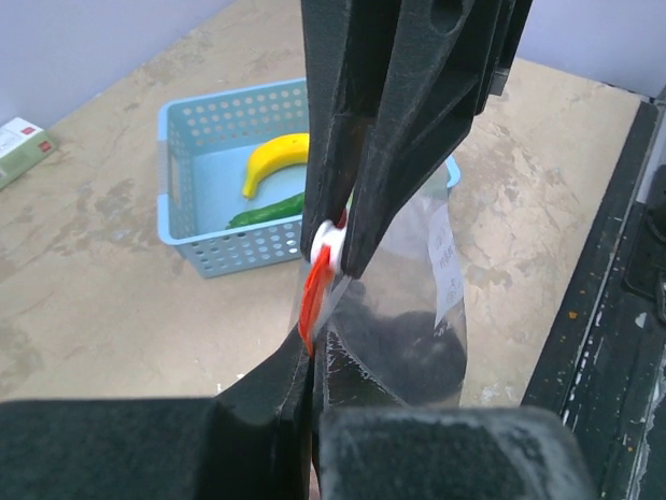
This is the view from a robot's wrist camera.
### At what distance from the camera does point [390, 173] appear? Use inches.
Around 4.8 in.

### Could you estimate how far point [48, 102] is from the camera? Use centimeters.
Looks like 59.9 cm.

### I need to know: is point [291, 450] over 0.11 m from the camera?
No.

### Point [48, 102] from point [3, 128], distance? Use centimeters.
Roughly 7.3 cm in a straight line.

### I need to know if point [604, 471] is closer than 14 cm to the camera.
No.

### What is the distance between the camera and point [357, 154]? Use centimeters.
Roughly 13.1 cm from the viewpoint.

